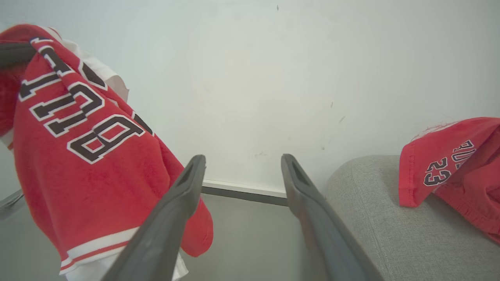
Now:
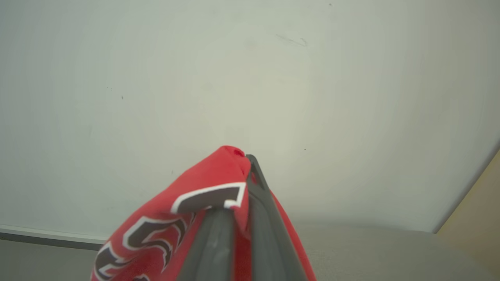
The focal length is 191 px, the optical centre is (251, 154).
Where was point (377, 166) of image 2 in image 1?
out of view
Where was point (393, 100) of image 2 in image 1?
out of view
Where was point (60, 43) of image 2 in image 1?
out of view
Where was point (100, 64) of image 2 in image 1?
out of view
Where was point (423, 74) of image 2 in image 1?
out of view
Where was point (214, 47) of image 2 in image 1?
out of view
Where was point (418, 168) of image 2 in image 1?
out of view
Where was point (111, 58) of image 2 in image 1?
out of view
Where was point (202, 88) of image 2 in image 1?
out of view
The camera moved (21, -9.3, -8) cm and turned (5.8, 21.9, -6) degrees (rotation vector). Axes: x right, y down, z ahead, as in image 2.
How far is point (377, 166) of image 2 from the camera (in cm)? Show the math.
In image 1: out of view, so can't triangulate
Depth ≈ 54.5 cm
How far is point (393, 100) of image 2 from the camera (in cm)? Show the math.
In image 1: out of view, so can't triangulate
Depth ≈ 46.2 cm
